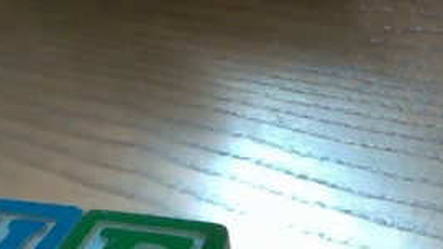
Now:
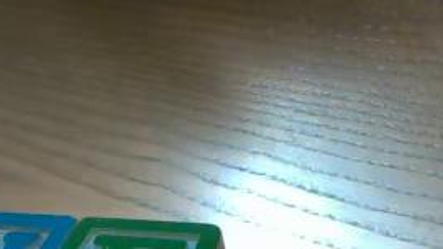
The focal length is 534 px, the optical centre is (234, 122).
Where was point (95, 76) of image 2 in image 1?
[60, 52]
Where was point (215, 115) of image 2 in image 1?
[193, 94]
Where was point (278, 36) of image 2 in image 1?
[260, 5]
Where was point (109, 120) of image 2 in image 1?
[77, 101]
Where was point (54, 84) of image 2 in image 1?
[16, 62]
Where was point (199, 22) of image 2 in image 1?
out of view
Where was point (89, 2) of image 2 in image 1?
out of view
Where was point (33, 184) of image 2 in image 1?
out of view
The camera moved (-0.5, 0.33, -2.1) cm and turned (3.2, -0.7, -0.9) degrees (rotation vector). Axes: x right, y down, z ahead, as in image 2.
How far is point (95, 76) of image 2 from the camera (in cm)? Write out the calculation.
In image 1: (60, 52)
Lens distortion: small
With the camera's turn undone = (60, 52) rotated by (-3.2, 0.7, 0.9) degrees = (69, 80)
Disparity in x = 69 − 95 = -26 px
Pixels from centre = 69 − 234 = -165 px
Depth = (focal length × move right − pixels from centre × move ahead) ÷ disparity = (534 × (-0.5) − (-165) × (-2.1)) ÷ (-26) = (-267 − 346.5) ÷ (-26) = -613.5 ÷ (-26) = 23.6 cm
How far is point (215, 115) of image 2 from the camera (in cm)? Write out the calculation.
In image 1: (193, 94)
Lens distortion: small
With the camera's turn undone = (193, 94) rotated by (-3.2, 0.7, 0.9) degrees = (200, 123)
Disparity in x = 200 − 215 = -15 px
Pixels from centre = 200 − 234 = -34 px
Depth = (focal length × move right − pixels from centre × move ahead) ÷ disparity = (534 × (-0.5) − (-34) × (-2.1)) ÷ (-15) = (-267 − 71.4) ÷ (-15) = -338.4 ÷ (-15) = 22.6 cm
